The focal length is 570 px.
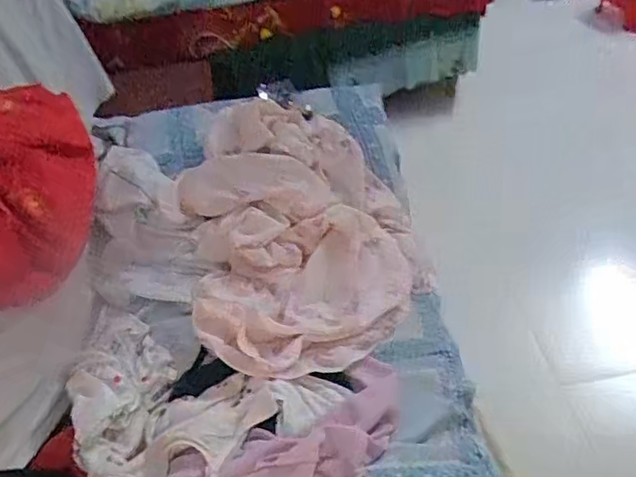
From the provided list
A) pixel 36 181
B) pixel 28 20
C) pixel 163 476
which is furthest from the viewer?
pixel 28 20

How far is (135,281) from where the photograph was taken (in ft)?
3.41

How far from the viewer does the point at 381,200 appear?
3.586ft

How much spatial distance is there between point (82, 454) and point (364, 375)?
1.293ft

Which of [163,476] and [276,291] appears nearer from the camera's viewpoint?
[163,476]

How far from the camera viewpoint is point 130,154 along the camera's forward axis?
3.859ft

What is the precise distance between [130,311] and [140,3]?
1515 mm

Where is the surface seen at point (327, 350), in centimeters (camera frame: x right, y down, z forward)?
(1.5, 17.2, 88.7)

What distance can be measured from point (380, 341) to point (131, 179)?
591 millimetres

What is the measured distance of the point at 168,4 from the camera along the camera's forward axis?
207.9 centimetres

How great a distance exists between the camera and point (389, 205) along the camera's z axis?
3.601 feet

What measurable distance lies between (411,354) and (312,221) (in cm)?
29.2

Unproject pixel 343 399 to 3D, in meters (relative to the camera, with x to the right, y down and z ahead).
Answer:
(0.036, 0.226, 0.806)

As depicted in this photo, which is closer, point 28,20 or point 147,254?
point 147,254

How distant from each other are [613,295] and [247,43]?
62.23 inches

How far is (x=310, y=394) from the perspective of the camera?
31.69 inches

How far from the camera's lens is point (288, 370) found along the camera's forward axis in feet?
2.71

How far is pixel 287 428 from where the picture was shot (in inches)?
29.38

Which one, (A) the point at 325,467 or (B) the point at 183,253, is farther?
(B) the point at 183,253

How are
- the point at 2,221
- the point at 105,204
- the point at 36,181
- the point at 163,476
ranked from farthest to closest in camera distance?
the point at 105,204 → the point at 36,181 → the point at 2,221 → the point at 163,476

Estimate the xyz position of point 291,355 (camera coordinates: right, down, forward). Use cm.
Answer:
(-4.0, 17.5, 85.3)

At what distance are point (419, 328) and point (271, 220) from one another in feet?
1.06

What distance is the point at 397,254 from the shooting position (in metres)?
1.03
